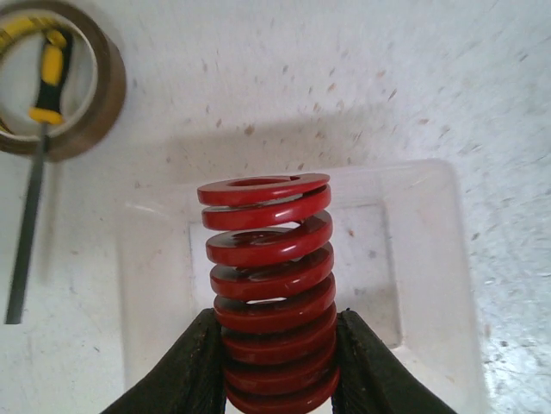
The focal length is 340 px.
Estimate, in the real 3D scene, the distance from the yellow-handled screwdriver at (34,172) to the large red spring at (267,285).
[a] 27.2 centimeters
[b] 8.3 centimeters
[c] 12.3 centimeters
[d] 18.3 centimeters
[d]
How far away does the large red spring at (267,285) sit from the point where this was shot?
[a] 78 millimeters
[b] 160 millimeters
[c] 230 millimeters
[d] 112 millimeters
[a]
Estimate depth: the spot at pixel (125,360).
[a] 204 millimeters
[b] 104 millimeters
[a]
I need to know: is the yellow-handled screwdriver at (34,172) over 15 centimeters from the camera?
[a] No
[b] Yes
[b]
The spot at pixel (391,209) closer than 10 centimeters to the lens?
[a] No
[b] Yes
[a]
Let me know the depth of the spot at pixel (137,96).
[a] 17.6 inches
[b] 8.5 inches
[b]
